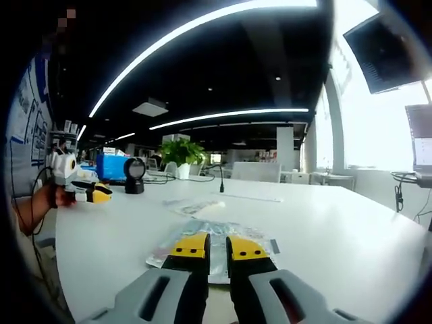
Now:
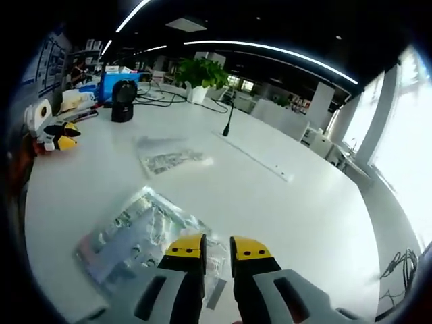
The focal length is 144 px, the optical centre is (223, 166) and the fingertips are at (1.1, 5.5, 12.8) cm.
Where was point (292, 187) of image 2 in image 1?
[287, 202]
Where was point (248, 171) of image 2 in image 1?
[250, 205]
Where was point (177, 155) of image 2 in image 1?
[198, 205]
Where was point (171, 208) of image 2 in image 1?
[221, 227]
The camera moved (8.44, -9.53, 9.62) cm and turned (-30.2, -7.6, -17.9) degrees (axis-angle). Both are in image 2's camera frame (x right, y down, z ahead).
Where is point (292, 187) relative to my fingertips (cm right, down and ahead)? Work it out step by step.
Same point in image 1: (287, 202)
Lens distortion: too large to triangulate
Depth ≈ 33.7 cm
Right of the camera ≈ 17.7 cm
Down from the camera ≈ 5.6 cm
Offset = (right, down, depth) − fingertips = (17.7, 5.6, 33.7) − (1.1, 5.5, 12.8) = (16.6, 0.1, 20.9) cm
Is that point where the fingertips would close? no
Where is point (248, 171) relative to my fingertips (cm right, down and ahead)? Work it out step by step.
Same point in image 1: (250, 205)
Lens distortion: small
Corrected for the turn = (250, 205) rotated by (30.2, 7.6, 17.9) degrees = (268, 138)
Shift in y = 138 − 171 = -33 px
Pixels from centre = 138 − 166 = -28 px
Depth = (focal length × move down − pixels from centre × move ahead) / shift = (144 × (-9.53) − (-28) × 9.62) / (-33) = (-1372.32 − (-269.36)) / (-33) = -1102.96 / (-33) = 33.4 cm
Right of the camera ≈ 5.7 cm
Down from the camera ≈ 1.3 cm
Offset = (right, down, depth) − fingertips = (5.7, 1.3, 33.4) − (1.1, 5.5, 12.8) = (4.6, -4.2, 20.6) cm
Is that point where the fingertips would close? no
